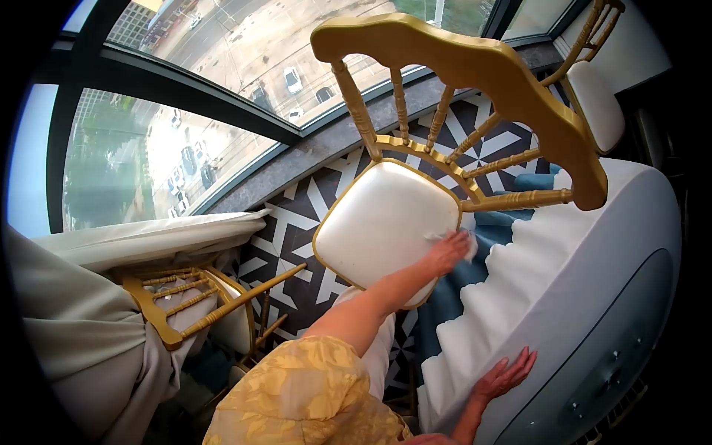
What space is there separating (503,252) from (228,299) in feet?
2.972

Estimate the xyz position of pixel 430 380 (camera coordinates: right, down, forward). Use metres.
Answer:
(0.226, 0.501, 0.545)

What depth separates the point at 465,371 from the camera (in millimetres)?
399

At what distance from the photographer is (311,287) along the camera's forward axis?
1.210 metres

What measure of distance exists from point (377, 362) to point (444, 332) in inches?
11.29

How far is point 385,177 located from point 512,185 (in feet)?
2.411

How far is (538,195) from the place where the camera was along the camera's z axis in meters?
0.284

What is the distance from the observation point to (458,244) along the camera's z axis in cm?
58.5

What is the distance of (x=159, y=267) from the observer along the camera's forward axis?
57.8cm

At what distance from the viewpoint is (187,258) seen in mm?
791

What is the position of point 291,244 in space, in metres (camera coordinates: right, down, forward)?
(-0.356, 0.140, 1.197)

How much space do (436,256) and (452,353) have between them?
27.1 cm

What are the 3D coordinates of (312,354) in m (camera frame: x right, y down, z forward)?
(-0.045, 0.137, 0.195)

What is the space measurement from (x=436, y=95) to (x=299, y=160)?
67.2cm

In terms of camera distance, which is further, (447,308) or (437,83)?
(437,83)

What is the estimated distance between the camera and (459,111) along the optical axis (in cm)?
93.4

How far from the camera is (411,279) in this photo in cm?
44.0

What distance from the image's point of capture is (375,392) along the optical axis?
553 mm

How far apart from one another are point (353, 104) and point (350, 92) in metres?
0.034
